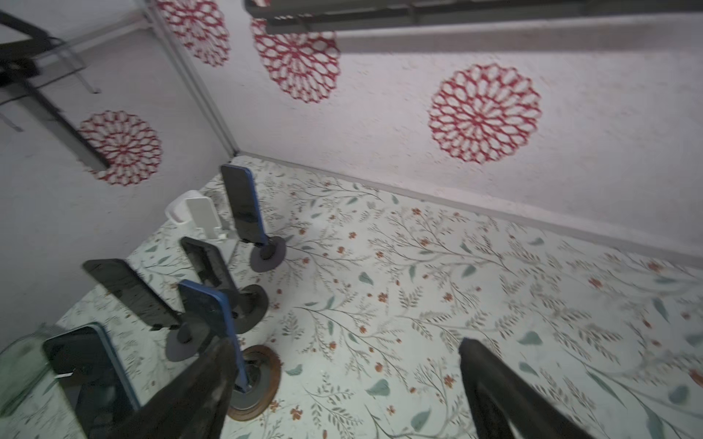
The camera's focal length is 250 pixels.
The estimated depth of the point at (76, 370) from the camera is 29 cm.
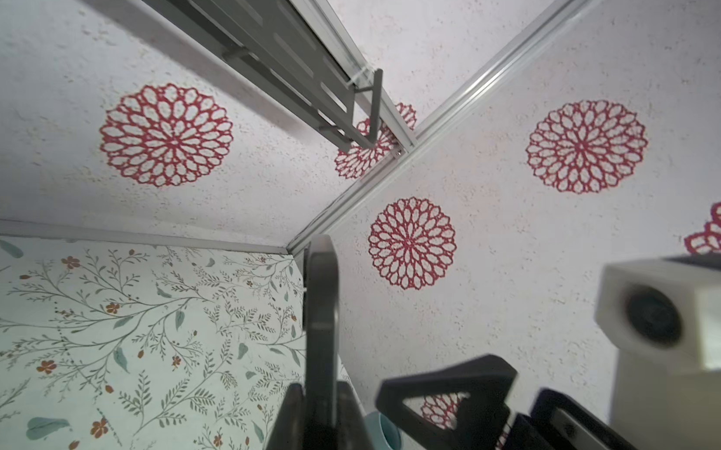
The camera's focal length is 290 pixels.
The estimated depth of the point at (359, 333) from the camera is 76 cm.
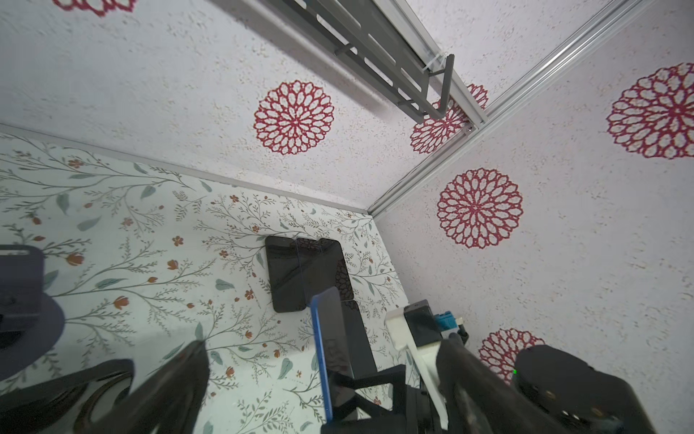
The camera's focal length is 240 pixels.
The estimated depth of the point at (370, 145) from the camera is 63 cm.
